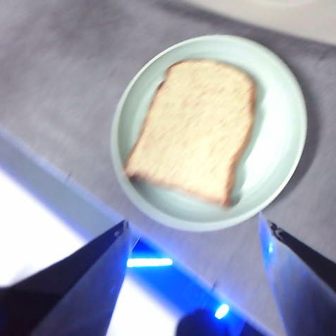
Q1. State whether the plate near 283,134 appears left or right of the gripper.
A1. Right.

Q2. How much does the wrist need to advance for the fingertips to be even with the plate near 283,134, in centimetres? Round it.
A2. 18 centimetres.

